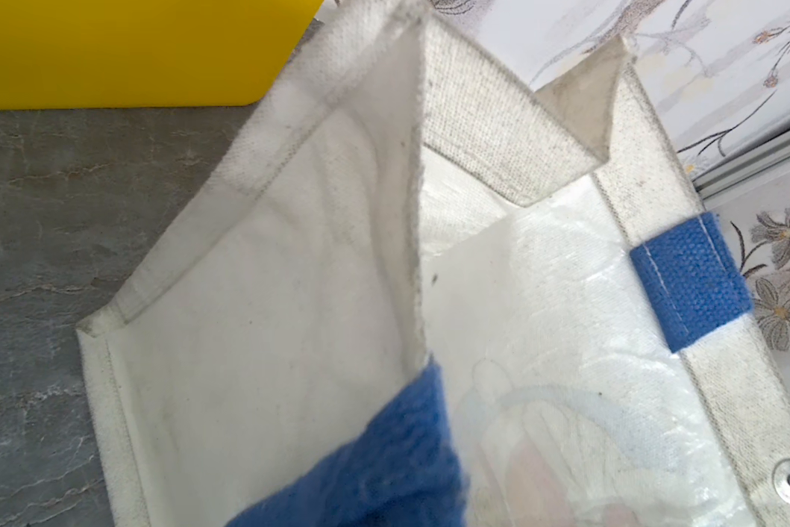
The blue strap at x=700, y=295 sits 19 centimeters from the camera.
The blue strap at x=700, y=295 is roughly 3 centimeters across.
